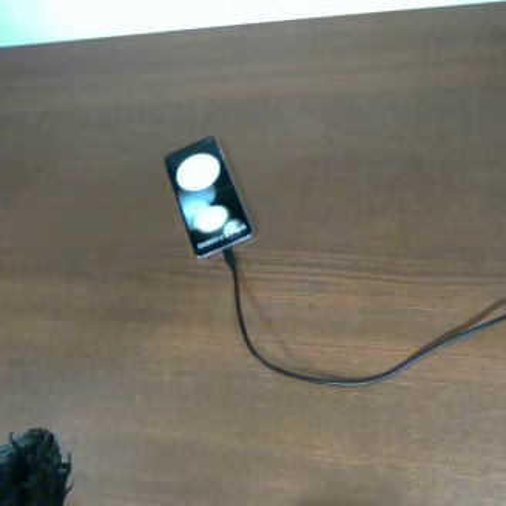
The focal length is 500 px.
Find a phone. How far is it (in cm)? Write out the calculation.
Location: (210, 205)
Edge pixels: (179, 208), (235, 185)
Apparent size = √((235 - 179)² + (208 - 185)²) = 61 px
Actual size ≈ 7.3 cm
Distance from the camera = focal length × actual size / apparent size = 500 × 7.3 / 61 = 59.8 cm
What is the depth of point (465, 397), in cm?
45.1
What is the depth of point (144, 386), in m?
0.52
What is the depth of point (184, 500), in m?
0.46
